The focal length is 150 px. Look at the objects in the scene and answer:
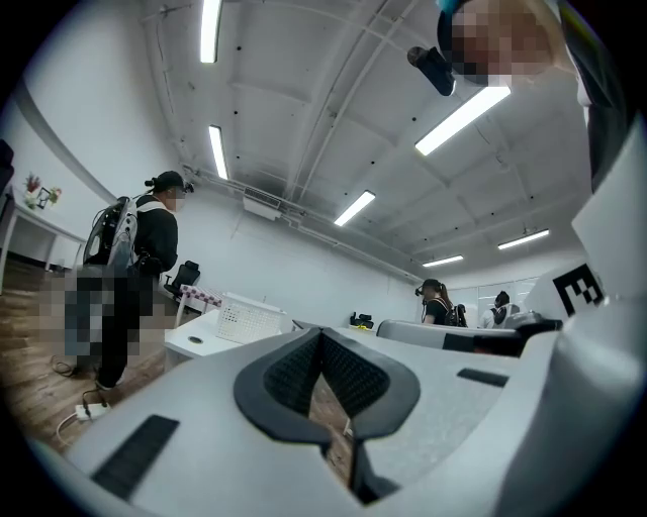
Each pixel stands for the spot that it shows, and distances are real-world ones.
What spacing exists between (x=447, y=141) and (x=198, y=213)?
5468 millimetres

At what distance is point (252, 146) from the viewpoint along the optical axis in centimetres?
242.1

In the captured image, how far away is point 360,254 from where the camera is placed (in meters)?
4.409

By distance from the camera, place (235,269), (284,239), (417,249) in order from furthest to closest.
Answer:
(417,249)
(284,239)
(235,269)

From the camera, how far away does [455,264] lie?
4.277 metres

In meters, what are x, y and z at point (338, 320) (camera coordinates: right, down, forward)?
(0.424, 1.823, 4.098)

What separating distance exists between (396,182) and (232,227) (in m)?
3.985

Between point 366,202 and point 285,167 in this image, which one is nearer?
point 366,202

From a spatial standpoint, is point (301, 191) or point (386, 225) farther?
point (386, 225)

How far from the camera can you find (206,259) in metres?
3.168

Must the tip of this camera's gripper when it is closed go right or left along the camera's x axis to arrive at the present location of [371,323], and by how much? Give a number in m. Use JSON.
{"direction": "right", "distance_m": 1.209}

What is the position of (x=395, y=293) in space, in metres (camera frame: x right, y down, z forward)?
(2.611, 1.336, 5.092)

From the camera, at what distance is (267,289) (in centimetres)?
359.5

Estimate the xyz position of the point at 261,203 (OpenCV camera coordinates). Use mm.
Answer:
(-1427, -1226, 3274)

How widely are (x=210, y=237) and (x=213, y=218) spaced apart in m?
0.522

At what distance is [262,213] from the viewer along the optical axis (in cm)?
360.4

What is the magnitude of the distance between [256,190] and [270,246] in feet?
4.789

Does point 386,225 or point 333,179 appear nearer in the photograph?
point 333,179

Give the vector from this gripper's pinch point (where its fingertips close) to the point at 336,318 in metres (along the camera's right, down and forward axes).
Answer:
(0.356, 1.701, 3.975)

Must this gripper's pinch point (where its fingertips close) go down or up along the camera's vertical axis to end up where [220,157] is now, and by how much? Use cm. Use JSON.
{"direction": "up", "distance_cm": 170.0}

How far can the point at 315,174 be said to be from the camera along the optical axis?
9.933 feet

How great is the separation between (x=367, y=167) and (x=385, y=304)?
4.220 meters

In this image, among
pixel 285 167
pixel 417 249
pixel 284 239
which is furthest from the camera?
pixel 417 249

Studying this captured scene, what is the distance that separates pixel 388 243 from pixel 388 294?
177.6 centimetres

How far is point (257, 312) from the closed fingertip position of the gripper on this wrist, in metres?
0.747

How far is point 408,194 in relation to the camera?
9.661 feet

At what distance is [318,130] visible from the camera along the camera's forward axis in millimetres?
2047
